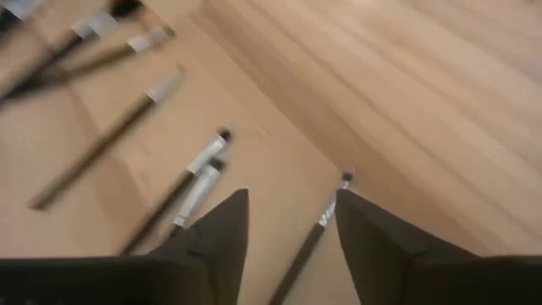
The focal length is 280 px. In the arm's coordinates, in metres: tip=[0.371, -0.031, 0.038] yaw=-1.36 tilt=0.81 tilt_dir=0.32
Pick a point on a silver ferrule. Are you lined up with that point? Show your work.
Silver ferrule: pixel (204, 185)
Going straight down, the gripper lands at: (298, 226)
Gap right in the image ≈ -0.058 m
Gap up in the image ≈ 0.026 m
Image right, in the arm's axes = (cos(yaw), sin(yaw)) = (cos(-1.36), sin(-1.36)) = (0.209, -0.978)
Image up, in the arm's axes = (-sin(yaw), cos(yaw)) = (0.978, 0.209)
Move = gap right × image right + gap up × image up = -0.058 × (0.209, -0.978) + 0.026 × (0.978, 0.209) = (0.013, 0.062) m
New position = tip + move = (0.371, -0.031) + (0.013, 0.062) = (0.384, 0.031) m
Length of the move = √(0.013² + 0.062²) = 0.063 m
Lined up (within 0.02 m)? 0.063 ≥ 0.02, so no
